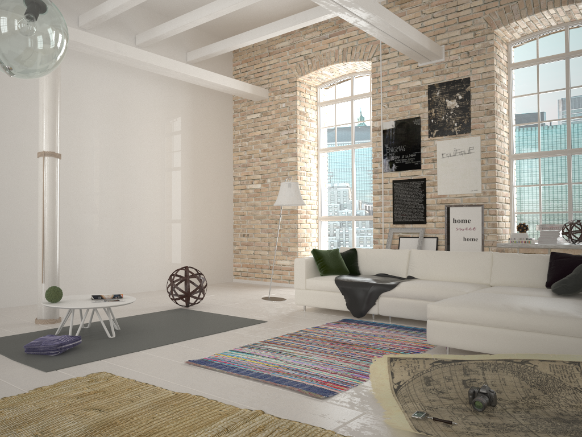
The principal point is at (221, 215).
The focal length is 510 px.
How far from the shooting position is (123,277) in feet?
26.8

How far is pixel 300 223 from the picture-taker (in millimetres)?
9091

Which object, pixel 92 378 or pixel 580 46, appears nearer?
pixel 92 378

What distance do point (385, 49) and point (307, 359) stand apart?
5.74 m

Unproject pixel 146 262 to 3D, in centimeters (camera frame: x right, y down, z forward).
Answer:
(-125, 77, 850)

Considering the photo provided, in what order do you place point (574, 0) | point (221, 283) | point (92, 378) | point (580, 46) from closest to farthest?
1. point (92, 378)
2. point (574, 0)
3. point (580, 46)
4. point (221, 283)

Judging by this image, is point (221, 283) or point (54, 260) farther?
point (221, 283)

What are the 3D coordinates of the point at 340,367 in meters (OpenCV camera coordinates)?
(0.90, 1.14, 3.82)

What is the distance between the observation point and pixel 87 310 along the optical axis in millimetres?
4848

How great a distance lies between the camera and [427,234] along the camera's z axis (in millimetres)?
7443

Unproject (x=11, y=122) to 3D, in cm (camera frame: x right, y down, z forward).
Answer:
(-285, -127, 688)

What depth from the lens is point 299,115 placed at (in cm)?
914

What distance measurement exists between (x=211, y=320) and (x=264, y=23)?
5871 millimetres

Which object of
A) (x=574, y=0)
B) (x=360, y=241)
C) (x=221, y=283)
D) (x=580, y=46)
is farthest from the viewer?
(x=221, y=283)

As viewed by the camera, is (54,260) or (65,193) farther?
(65,193)

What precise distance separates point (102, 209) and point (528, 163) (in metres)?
6.28

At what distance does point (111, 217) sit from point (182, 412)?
5.47 meters

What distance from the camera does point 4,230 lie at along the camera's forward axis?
6.79 metres

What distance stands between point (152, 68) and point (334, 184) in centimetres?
389

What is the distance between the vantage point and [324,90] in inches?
374

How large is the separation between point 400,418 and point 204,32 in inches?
328

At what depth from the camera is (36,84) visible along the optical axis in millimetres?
7154

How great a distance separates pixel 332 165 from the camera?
9.35 metres
